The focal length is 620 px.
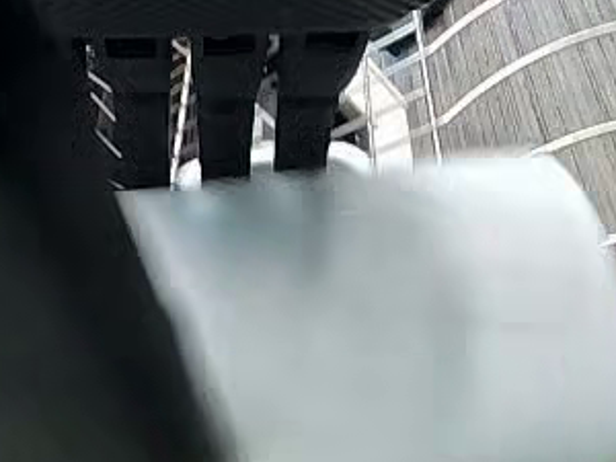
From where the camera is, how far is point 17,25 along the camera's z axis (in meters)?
0.048

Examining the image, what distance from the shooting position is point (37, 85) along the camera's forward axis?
4.9 cm

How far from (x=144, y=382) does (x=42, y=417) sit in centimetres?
1.1

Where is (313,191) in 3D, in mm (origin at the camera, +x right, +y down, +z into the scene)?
(1, -7, 117)

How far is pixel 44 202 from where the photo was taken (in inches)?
1.95

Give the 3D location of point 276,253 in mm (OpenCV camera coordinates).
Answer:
(-6, 4, 111)

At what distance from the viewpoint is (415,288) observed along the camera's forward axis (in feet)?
0.365

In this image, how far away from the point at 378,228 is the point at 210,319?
0.110 feet

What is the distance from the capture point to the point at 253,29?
2.93 inches

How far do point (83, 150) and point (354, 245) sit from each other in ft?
0.213

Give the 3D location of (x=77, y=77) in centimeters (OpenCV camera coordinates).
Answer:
(-2.2, -1.5, 5.7)

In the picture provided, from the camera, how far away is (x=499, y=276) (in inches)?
4.62

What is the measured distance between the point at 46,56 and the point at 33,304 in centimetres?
2.2

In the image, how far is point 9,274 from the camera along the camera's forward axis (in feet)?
0.159

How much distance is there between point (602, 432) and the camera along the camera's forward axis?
127mm

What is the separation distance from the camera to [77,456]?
6.0cm

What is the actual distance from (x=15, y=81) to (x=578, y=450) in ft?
0.391
